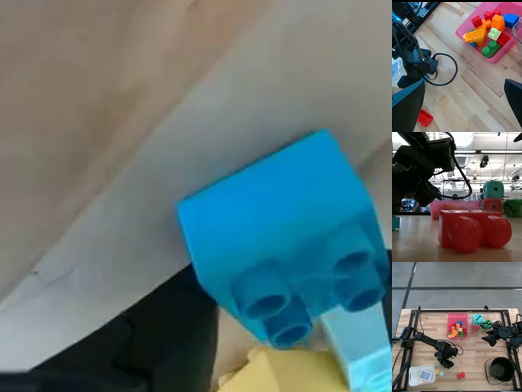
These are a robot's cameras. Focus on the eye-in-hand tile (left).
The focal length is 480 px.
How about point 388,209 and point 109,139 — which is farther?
point 388,209

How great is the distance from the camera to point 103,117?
0.074 metres

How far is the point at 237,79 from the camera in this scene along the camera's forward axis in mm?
76

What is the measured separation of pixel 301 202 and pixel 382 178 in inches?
1.19

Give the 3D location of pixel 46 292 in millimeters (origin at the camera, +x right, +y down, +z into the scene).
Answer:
(-27, 18, 93)

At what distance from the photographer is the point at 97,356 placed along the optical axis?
64 millimetres

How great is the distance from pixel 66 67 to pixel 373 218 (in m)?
0.055

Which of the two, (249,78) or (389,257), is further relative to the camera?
(389,257)

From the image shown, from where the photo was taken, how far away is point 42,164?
0.078 m

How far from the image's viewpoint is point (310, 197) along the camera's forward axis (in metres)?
0.084

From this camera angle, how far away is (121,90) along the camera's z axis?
0.072 meters

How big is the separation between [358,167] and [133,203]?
47 millimetres

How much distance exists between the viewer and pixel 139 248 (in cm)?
9.8

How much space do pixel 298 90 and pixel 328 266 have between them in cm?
3.1

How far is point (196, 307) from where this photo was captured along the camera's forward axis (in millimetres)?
83

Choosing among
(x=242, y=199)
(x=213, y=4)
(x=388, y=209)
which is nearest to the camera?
(x=213, y=4)

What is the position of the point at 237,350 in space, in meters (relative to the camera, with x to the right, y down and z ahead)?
(0.013, 0.047, 0.148)

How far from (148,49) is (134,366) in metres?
0.042

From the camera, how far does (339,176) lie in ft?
0.276

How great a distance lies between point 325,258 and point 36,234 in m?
0.049

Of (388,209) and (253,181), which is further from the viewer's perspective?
(388,209)

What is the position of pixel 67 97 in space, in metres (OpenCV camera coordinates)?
(-0.018, -0.014, 0.071)

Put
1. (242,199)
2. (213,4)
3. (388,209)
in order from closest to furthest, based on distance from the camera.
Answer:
1. (213,4)
2. (242,199)
3. (388,209)
